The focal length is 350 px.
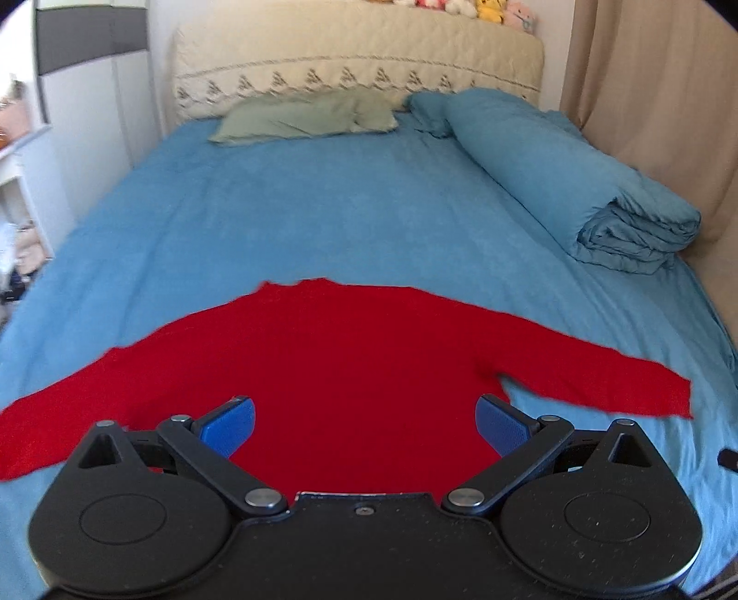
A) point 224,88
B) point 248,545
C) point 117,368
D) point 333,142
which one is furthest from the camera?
point 224,88

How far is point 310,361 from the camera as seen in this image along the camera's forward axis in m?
0.413

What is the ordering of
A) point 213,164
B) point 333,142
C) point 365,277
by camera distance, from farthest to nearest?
point 333,142 → point 213,164 → point 365,277

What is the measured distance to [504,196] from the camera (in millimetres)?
765

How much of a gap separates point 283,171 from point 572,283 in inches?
29.30

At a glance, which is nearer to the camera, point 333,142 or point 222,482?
point 222,482

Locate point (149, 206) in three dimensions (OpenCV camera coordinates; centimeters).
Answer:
(-53.3, -27.9, 68.9)

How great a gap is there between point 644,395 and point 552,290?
0.243 metres

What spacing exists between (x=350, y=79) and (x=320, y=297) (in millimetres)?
1289

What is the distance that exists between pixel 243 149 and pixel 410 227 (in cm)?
69.4

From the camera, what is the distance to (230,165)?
0.867 meters

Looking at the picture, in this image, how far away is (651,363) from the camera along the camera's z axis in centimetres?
42.0

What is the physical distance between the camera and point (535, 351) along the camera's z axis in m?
0.435

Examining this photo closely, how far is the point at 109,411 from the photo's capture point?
0.328 meters

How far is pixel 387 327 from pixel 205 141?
1.073m

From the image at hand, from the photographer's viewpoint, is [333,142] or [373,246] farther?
[333,142]

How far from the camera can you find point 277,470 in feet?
1.028

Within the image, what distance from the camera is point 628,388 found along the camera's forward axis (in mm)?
391

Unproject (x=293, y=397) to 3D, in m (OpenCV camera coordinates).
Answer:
(-0.082, 0.087, 0.376)

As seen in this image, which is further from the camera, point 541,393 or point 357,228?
point 357,228

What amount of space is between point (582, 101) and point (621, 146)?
0.285 m

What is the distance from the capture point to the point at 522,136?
704 mm

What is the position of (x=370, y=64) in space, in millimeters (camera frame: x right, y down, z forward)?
(17, -1134, 1217)
